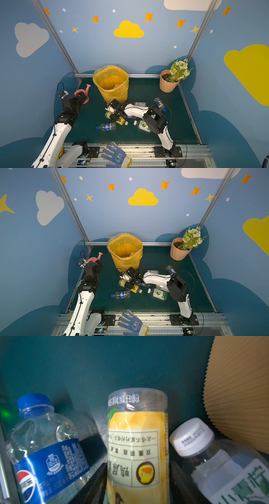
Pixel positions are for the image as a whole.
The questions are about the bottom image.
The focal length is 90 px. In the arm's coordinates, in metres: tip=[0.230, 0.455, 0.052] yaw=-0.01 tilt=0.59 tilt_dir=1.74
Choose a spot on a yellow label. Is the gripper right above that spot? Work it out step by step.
Yellow label: pixel (137, 437)
Where the gripper would land: (134, 466)
Error right in the image ≈ 0.005 m
Error up in the image ≈ 0.030 m
Image right, in the arm's axes = (cos(yaw), sin(yaw)) = (cos(-0.01), sin(-0.01)) = (1.000, -0.010)
Image up, in the arm's axes = (-sin(yaw), cos(yaw)) = (0.010, 1.000)
Move = error right × image right + error up × image up = 0.005 × (1.000, -0.010) + 0.030 × (0.010, 1.000) = (0.005, 0.030) m
New position = tip + move = (0.230, 0.455) + (0.005, 0.030) = (0.235, 0.485) m
Length of the move = √(0.005² + 0.030²) = 0.030 m
Lined up (within 0.02 m)? 0.030 ≥ 0.02, so no
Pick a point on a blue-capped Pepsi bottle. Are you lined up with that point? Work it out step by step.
Blue-capped Pepsi bottle: pixel (43, 445)
Where the gripper would land: (134, 466)
Error right in the image ≈ -0.092 m
Error up in the image ≈ 0.020 m
Image right, in the arm's axes = (cos(yaw), sin(yaw)) = (cos(-0.01), sin(-0.01)) = (1.000, -0.010)
Image up, in the arm's axes = (-sin(yaw), cos(yaw)) = (0.010, 1.000)
Move = error right × image right + error up × image up = -0.092 × (1.000, -0.010) + 0.020 × (0.010, 1.000) = (-0.092, 0.021) m
New position = tip + move = (0.230, 0.455) + (-0.092, 0.021) = (0.138, 0.476) m
Length of the move = √((-0.092)² + 0.021²) = 0.094 m
Lined up (within 0.02 m)? 0.094 ≥ 0.02, so no
